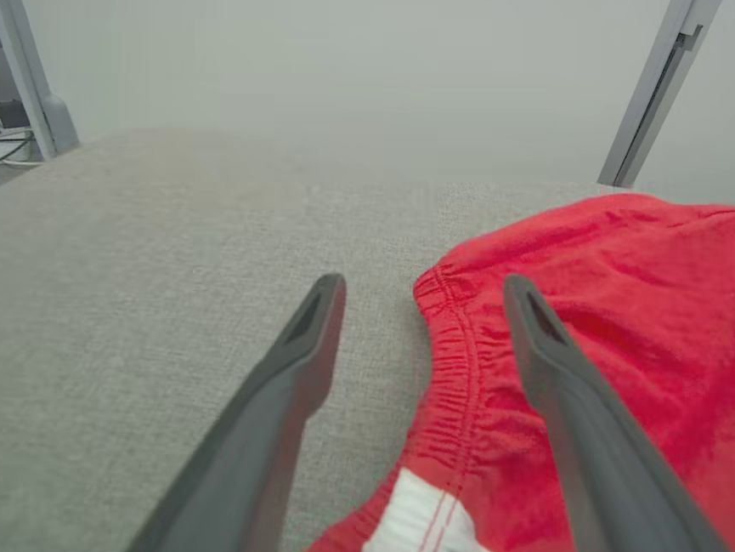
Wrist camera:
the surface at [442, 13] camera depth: 555 mm
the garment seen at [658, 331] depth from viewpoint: 147 mm
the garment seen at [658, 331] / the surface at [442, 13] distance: 564 mm
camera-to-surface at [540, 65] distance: 561 mm
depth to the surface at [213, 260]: 253 mm
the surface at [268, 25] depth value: 622 mm
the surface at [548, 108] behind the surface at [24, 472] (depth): 429 mm
